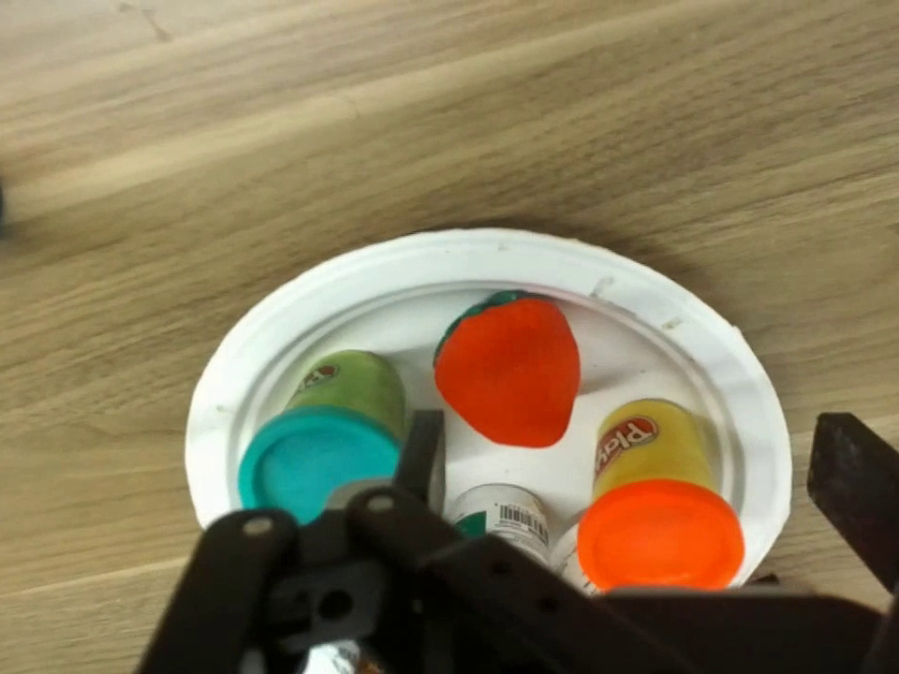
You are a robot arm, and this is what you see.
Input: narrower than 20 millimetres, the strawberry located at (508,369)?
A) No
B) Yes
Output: A)
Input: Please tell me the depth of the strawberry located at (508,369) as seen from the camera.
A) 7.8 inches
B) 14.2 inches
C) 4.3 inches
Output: A)
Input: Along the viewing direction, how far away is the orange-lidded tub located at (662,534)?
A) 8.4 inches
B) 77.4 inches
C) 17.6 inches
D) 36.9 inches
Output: A)
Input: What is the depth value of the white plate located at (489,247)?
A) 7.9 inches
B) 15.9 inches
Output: A)
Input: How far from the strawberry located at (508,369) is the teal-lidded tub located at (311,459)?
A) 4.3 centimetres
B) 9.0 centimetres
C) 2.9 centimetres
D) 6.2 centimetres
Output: D)
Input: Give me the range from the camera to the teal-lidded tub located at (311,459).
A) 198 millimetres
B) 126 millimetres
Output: A)
